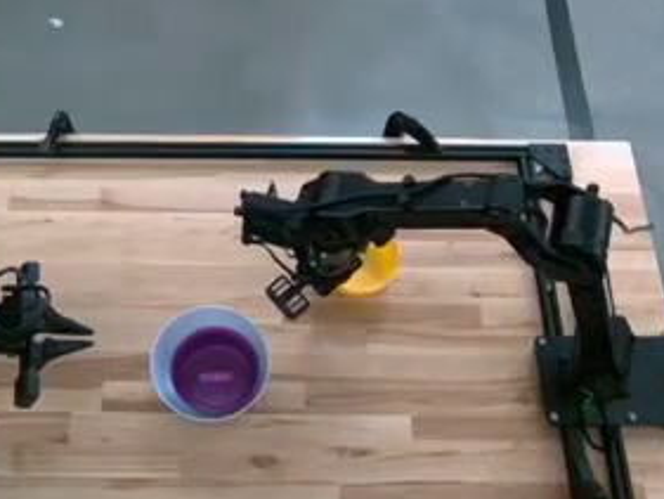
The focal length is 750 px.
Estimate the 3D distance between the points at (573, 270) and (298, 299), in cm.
34.8
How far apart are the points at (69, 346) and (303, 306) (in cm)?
30.4
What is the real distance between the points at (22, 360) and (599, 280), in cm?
65.8
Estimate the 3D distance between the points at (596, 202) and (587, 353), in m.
0.248
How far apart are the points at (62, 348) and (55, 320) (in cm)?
3.8
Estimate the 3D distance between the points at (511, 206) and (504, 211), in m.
0.009
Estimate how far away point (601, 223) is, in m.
0.724
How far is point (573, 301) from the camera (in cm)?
82.0
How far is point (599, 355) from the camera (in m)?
0.896
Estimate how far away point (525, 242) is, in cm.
72.8
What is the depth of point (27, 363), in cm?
93.4
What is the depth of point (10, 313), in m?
0.894
